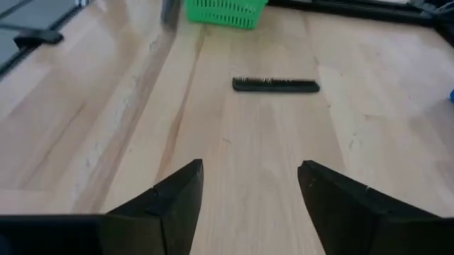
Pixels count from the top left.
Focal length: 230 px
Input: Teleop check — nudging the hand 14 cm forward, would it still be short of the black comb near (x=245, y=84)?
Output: Yes
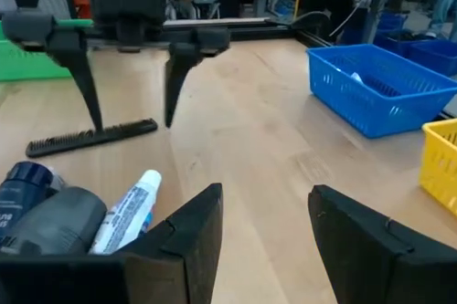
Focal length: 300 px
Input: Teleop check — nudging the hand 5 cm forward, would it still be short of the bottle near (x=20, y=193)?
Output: Yes
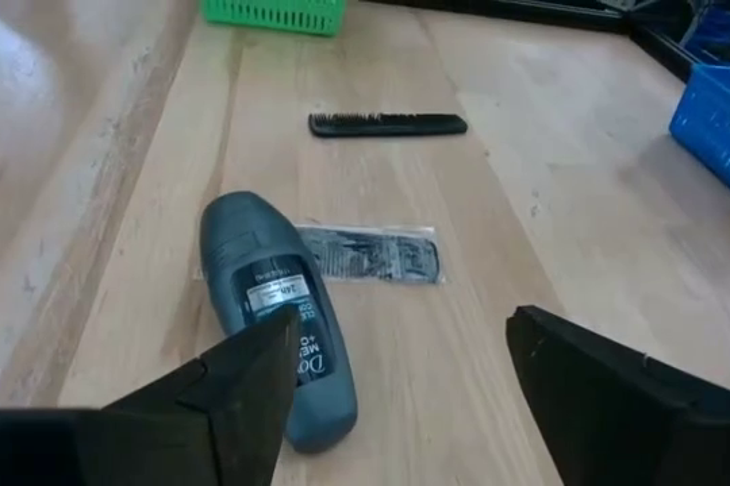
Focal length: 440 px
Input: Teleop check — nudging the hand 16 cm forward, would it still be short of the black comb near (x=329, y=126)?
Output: Yes
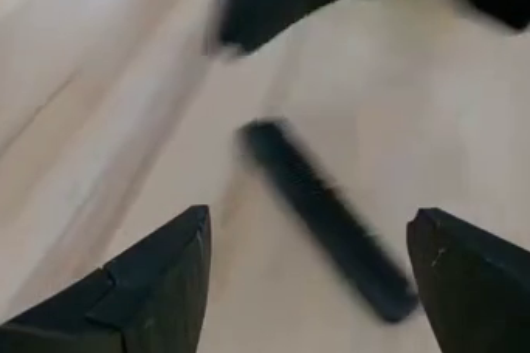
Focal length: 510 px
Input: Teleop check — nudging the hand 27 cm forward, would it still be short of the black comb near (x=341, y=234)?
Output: No
